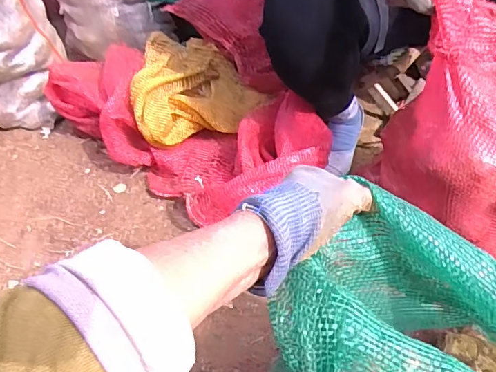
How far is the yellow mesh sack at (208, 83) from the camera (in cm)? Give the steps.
Endpoints: (130, 98), (269, 98)
Physical span ≈ 29.8 cm
Apparent span = 269 - 130 = 139 px
Focal length ≈ 450 px
Distance = focal length · physical span / apparent span = 450 · 29.8 / 139 = 96.5 cm
